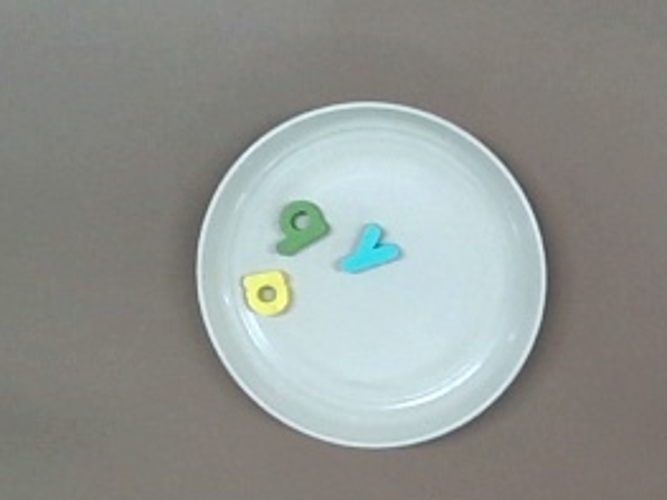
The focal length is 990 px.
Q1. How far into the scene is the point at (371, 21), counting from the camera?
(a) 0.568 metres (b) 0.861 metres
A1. a

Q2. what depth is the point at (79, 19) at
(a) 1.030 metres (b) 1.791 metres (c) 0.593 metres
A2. c

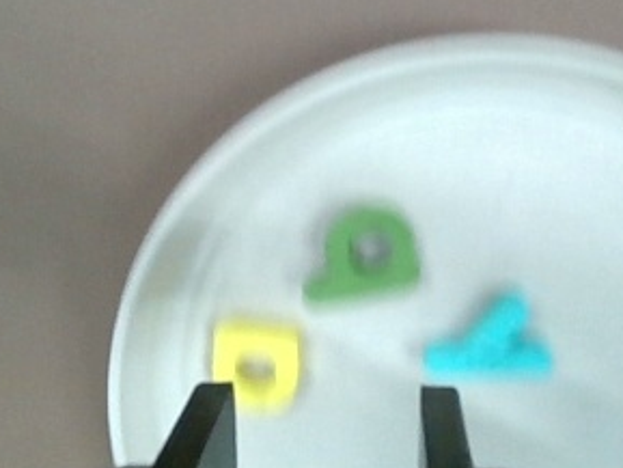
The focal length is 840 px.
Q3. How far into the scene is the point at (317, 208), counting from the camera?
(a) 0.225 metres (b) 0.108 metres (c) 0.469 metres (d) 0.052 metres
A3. a

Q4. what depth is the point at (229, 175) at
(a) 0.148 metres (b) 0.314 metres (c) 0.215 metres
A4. c

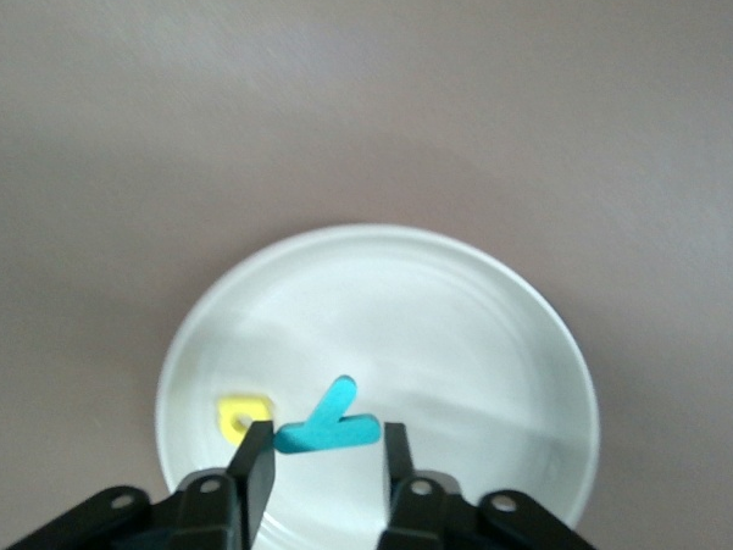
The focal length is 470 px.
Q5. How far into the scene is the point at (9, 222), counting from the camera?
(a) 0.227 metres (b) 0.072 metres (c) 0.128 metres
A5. a

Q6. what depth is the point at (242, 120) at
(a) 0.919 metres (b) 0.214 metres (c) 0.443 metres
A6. b

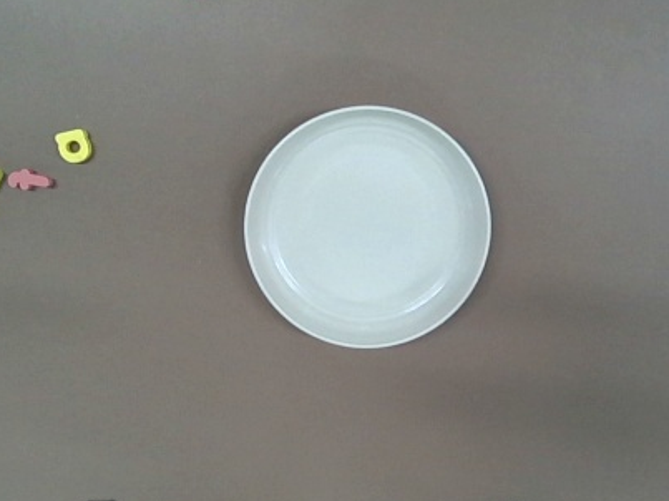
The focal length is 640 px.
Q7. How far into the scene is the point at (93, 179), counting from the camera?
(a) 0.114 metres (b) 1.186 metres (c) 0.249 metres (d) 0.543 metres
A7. d

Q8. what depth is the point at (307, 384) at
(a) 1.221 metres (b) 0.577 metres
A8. b

